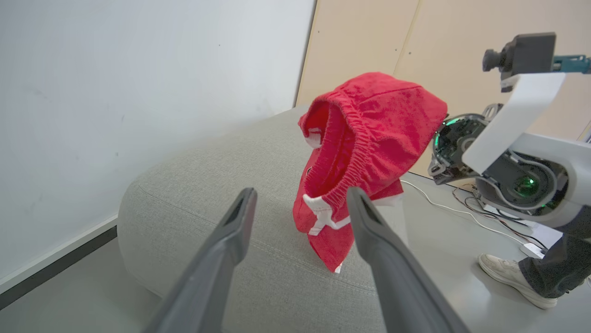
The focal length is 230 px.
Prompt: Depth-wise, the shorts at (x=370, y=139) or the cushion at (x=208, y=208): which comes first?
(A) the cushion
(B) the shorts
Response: B

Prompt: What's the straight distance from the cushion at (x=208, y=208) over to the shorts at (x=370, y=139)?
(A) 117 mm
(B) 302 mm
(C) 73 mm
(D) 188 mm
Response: B

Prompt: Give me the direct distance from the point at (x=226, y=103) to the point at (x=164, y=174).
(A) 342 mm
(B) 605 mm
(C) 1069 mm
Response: B

